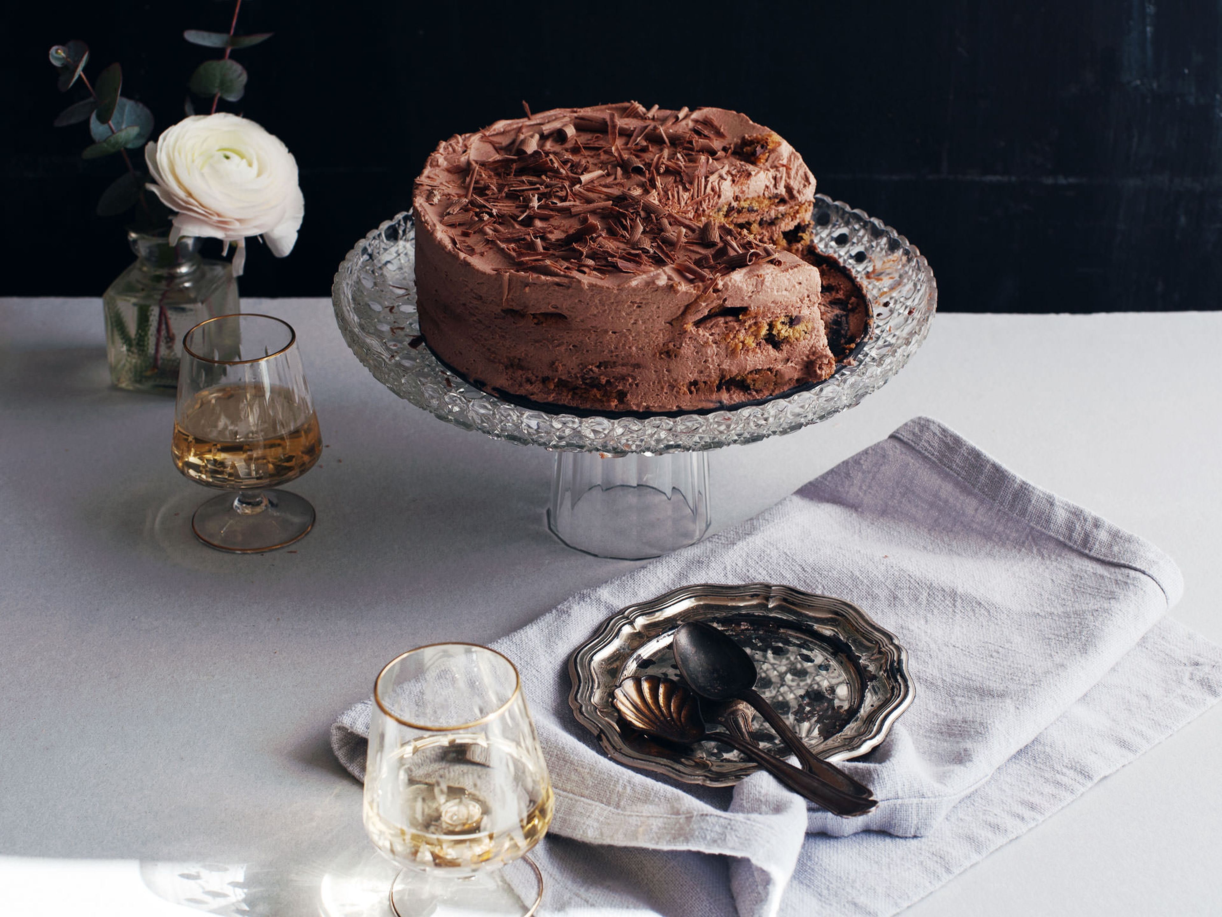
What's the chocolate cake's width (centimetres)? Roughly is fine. 19
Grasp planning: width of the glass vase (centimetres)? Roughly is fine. 7
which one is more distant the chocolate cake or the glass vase glass vase
